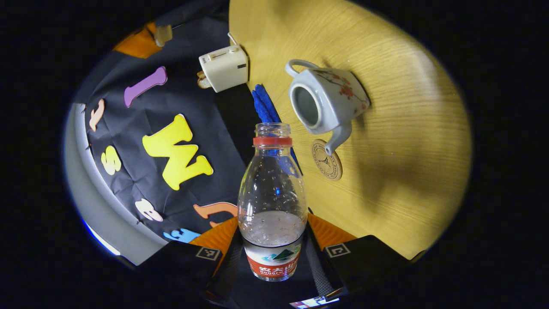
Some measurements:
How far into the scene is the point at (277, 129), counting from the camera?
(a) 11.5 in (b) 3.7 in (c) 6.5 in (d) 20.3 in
(b)

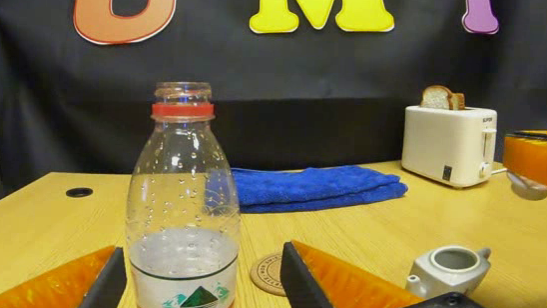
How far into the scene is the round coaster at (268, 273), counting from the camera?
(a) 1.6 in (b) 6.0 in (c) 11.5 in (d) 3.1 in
(c)

